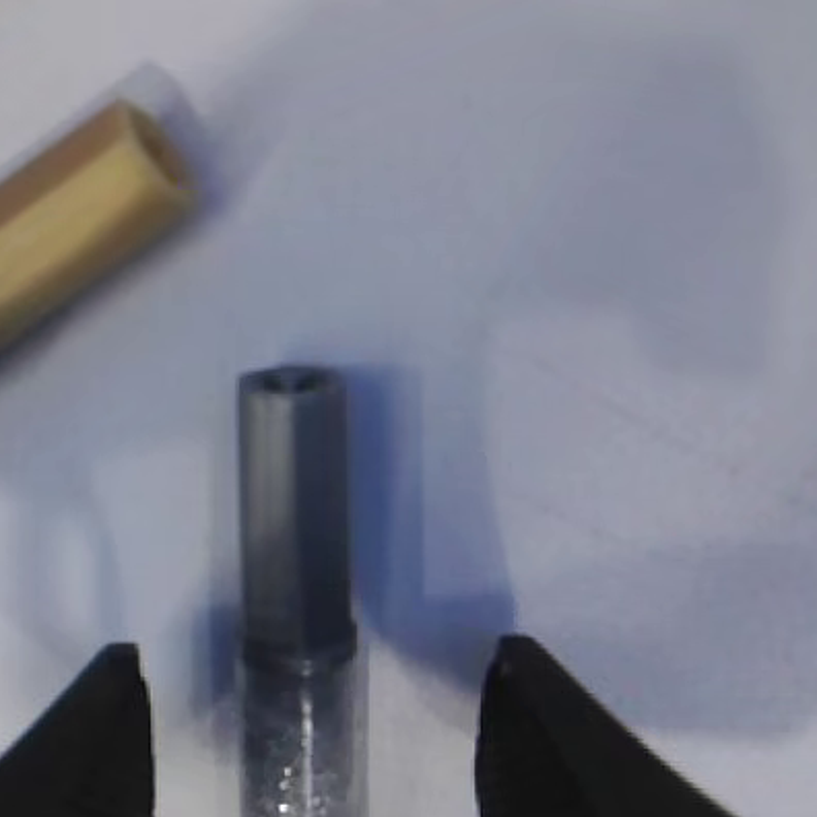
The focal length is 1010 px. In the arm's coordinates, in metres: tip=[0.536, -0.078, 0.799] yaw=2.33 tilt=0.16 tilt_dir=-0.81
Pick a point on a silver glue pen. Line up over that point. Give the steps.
Silver glue pen: pixel (296, 622)
Spot straight below the gripper: (308, 667)
Offset right in the image ≈ 0.000 m
Offset up in the image ≈ 0.011 m
Image right, in the arm's axes = (cos(yaw), sin(yaw)) = (cos(2.33), sin(2.33)) = (-0.688, 0.725)
Image up, in the arm's axes = (-sin(yaw), cos(yaw)) = (-0.725, -0.688)
Move = offset right * image right + offset up * image up = 0.000 * (-0.688, 0.725) + 0.011 * (-0.725, -0.688) = (-0.008, -0.008) m
Target = tip + move = (0.536, -0.078) + (-0.008, -0.008) = (0.528, -0.086) m
Length of the move = sqrt((-0.008)^2 + (-0.008)^2) = 0.011 m
Lined up before the move (within 0.02 m)? 0.011 < 0.02, so yes
